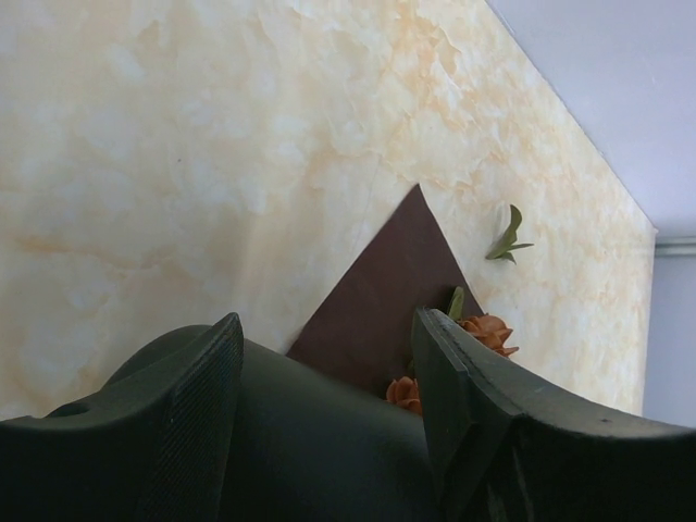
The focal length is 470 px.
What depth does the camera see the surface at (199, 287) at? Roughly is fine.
9 inches

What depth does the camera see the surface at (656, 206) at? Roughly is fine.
29 inches

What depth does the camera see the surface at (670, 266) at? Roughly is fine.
33 inches

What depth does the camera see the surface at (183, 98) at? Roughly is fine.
9 inches

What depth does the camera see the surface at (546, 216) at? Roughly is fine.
20 inches

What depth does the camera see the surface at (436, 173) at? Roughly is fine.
14 inches

